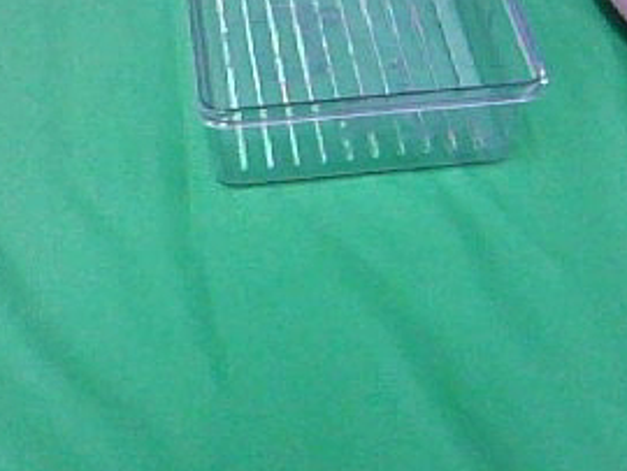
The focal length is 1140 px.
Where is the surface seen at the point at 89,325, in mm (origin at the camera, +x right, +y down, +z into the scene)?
(-82, 33, 419)

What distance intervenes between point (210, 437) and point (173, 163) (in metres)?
0.124

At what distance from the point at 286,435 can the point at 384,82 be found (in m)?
0.174

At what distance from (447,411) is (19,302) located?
160mm

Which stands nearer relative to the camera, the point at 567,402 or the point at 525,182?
the point at 567,402

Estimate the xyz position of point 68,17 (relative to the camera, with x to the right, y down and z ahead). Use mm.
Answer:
(-112, -100, 517)

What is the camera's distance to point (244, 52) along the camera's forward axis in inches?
19.97

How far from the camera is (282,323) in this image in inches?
16.62

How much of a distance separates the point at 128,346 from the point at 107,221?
5.8cm

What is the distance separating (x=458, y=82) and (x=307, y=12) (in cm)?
7.9

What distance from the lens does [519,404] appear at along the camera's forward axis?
40.6 cm

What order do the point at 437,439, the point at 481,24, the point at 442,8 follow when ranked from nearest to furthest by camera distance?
the point at 437,439 < the point at 481,24 < the point at 442,8

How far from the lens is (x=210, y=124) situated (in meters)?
0.421

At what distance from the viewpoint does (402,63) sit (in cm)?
50.5

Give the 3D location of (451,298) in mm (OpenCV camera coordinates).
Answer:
(52, 23, 432)

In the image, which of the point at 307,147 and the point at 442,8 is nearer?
the point at 307,147

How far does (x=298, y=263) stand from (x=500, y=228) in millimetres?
82

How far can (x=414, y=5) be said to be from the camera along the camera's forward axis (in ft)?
1.734

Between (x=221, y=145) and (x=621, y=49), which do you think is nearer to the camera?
(x=221, y=145)

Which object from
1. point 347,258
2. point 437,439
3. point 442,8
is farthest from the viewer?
point 442,8

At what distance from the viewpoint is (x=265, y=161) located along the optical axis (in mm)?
457

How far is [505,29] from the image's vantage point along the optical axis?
46.3cm

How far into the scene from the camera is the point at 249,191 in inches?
18.09
